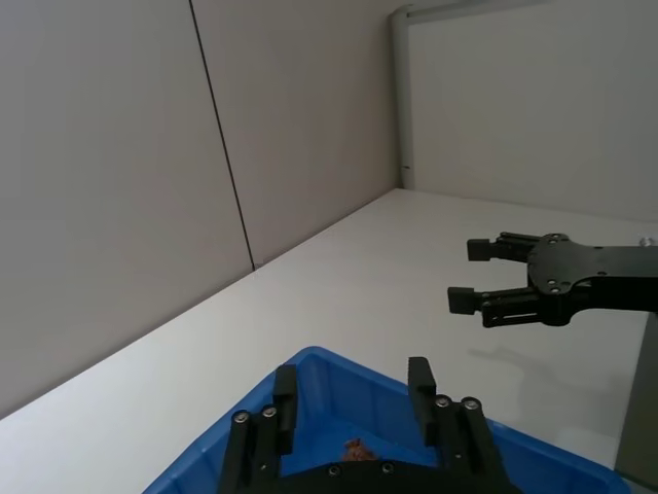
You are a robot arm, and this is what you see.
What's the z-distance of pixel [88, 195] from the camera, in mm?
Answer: 431mm
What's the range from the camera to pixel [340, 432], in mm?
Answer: 343mm
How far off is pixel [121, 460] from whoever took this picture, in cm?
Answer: 34.3cm
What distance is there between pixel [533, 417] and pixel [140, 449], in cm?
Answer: 33.9cm
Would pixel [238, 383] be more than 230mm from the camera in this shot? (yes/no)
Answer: yes
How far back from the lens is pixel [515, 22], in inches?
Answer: 24.2in
